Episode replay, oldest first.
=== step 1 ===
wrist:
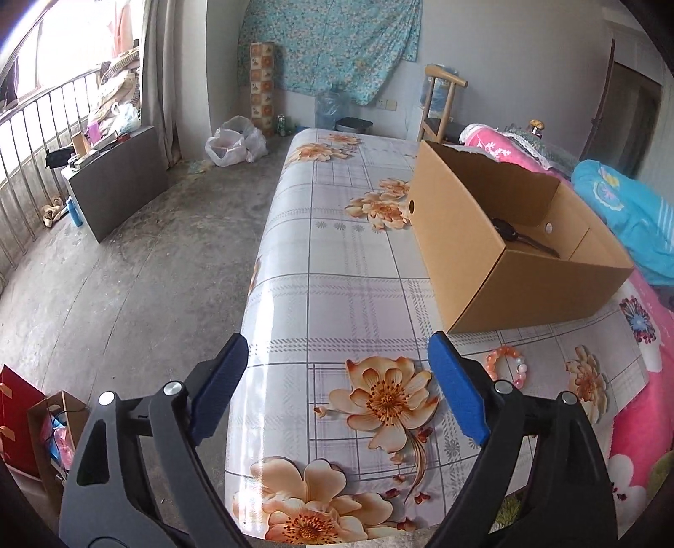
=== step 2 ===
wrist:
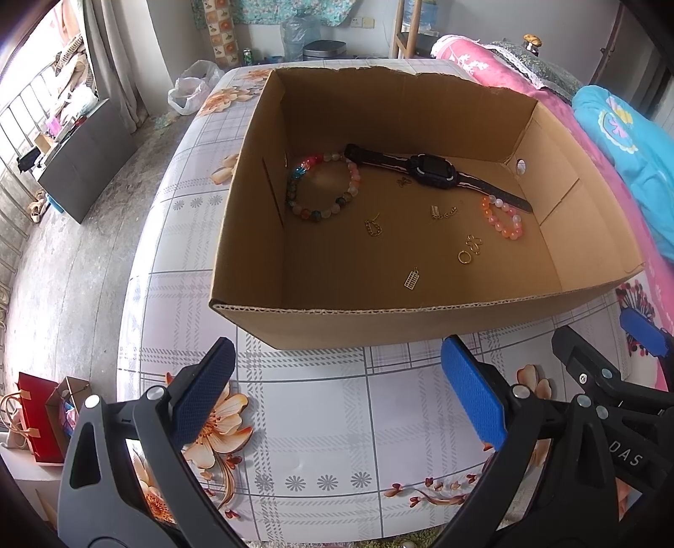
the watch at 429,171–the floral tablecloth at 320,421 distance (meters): 0.258
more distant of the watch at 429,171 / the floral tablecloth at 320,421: watch
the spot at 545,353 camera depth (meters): 0.182
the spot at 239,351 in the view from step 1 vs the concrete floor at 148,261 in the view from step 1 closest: spot at 239,351 in the view from step 1
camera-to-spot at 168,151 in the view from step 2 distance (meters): 1.002
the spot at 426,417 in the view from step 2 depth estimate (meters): 0.168
